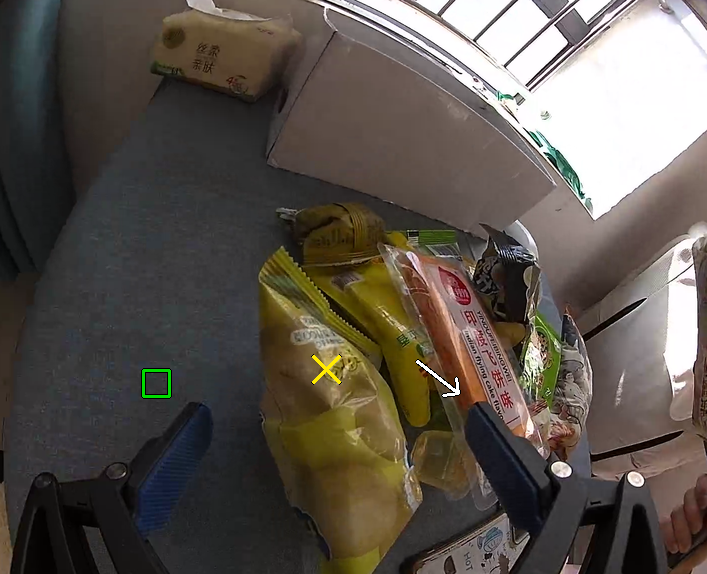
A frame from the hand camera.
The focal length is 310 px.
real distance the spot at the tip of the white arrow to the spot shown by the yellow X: 8.4 centimetres
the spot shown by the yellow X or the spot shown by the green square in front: The spot shown by the yellow X
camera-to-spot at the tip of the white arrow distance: 14.2 centimetres
